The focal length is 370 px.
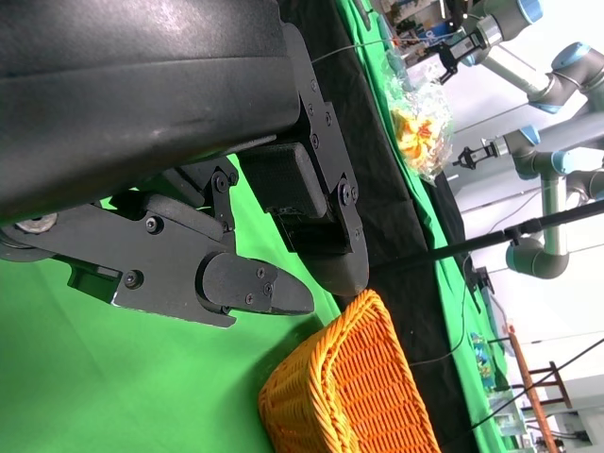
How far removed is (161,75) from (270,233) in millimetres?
368

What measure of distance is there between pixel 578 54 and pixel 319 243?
1.549m

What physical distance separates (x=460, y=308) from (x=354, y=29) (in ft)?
2.196

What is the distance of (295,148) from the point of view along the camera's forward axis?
0.355 feet

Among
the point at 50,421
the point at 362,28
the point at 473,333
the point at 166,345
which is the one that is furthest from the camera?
the point at 473,333

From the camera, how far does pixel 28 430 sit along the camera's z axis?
0.179m

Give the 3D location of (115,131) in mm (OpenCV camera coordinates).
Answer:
(-32, -15, 60)

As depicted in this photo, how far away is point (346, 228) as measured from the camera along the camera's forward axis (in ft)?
0.428

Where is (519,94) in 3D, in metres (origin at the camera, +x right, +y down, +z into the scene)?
(0.880, -0.550, 1.532)

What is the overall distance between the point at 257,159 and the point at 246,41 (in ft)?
0.136

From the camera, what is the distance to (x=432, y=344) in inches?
32.58

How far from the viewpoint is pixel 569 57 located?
1.260 meters

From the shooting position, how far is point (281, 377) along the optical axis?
318 millimetres

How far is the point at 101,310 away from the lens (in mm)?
229

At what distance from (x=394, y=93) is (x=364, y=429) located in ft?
2.191

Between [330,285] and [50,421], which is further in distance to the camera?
[50,421]

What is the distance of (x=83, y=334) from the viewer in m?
0.215

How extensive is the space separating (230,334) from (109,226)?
0.263 meters

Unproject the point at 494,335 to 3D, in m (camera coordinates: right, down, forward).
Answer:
(0.696, 0.409, 1.377)

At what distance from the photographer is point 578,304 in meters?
1.696

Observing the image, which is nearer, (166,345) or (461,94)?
(166,345)

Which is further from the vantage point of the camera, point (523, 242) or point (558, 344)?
point (558, 344)

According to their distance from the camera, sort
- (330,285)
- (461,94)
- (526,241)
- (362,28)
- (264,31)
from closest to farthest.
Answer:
1. (264,31)
2. (330,285)
3. (362,28)
4. (526,241)
5. (461,94)
